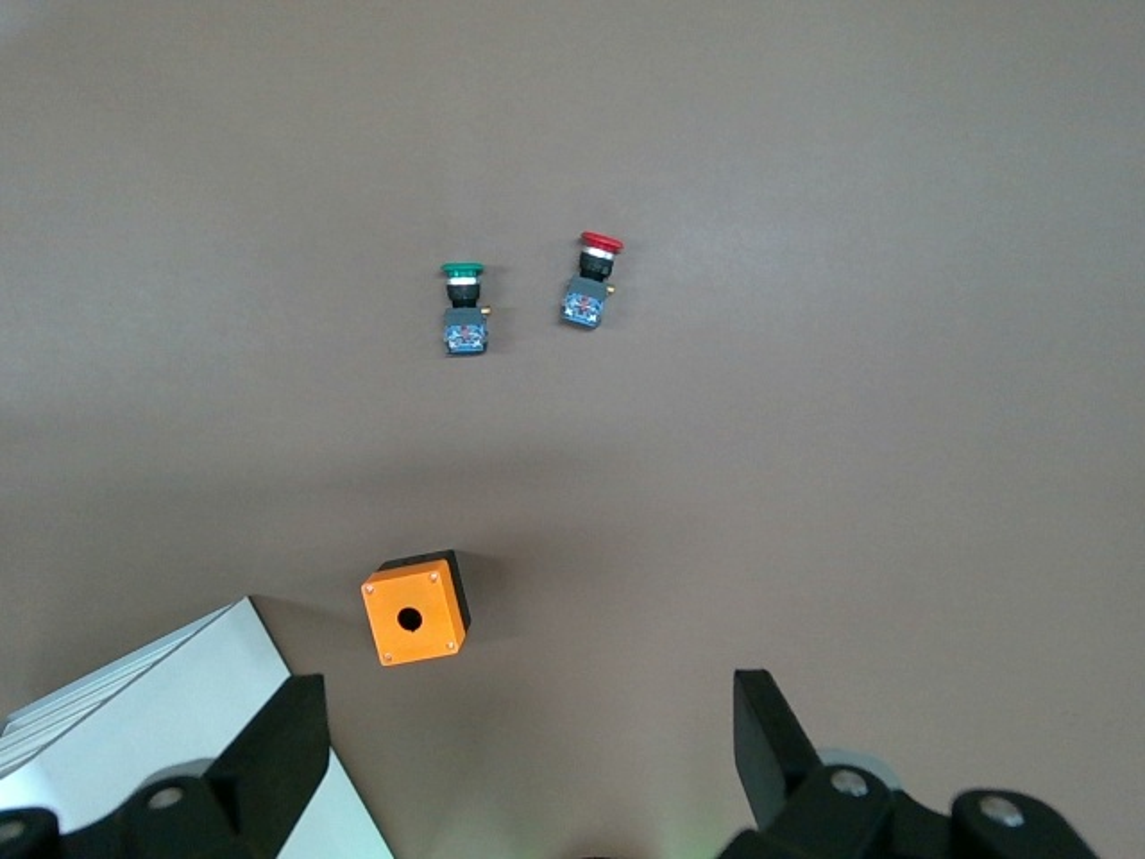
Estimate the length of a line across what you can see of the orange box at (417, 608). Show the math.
Real span ≈ 8.4 cm
Endpoints: (369, 618), (463, 599)
Span in the image = sqrt((463 - 369)^2 + (618 - 599)^2) = 96 px
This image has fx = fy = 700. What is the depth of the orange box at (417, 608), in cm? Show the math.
Depth = focal length * real span / span in the image = 700 * 8.4 / 96 = 61.2 cm
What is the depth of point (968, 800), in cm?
9.9
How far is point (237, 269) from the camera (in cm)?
62.9
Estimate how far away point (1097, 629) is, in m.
0.644
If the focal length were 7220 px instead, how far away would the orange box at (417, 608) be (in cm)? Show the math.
Depth = focal length * real span / span in the image = 7220 * 8.4 / 96 = 631.8 cm
